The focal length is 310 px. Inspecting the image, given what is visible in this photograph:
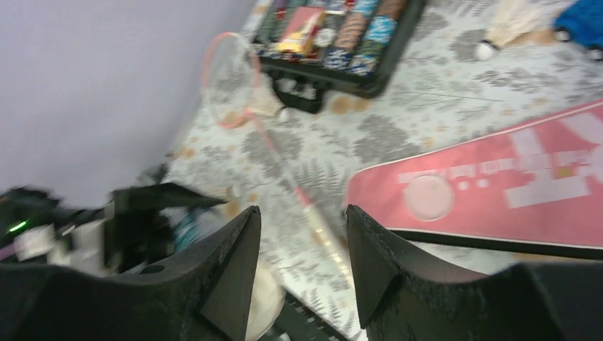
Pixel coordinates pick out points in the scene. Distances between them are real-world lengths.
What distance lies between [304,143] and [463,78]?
0.949ft

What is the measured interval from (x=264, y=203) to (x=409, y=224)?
28.0cm

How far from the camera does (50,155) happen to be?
67.8cm

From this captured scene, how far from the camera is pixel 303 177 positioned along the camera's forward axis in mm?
575

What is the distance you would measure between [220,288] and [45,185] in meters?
0.835

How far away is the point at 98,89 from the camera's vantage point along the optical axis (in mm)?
693

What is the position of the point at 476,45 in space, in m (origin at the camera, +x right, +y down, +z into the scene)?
(0.272, -0.203, 0.480)

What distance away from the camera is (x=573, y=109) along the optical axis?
1.262ft

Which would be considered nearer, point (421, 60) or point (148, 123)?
point (421, 60)

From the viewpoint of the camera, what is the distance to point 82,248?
0.892 feet

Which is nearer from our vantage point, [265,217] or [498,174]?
[498,174]

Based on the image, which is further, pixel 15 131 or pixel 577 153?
pixel 15 131

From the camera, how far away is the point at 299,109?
60.5 centimetres

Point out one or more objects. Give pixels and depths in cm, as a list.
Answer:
- pink racket cover (513,192): 38.9 cm
- white shuttlecock (505,28): 44.1 cm
- open black poker chip case (341,50): 52.6 cm

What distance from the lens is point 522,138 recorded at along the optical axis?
0.399m

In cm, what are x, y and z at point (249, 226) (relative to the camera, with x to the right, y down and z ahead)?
(-2.2, 2.1, 12.2)

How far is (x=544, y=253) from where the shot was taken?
367 mm

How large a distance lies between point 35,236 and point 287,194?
0.384 metres
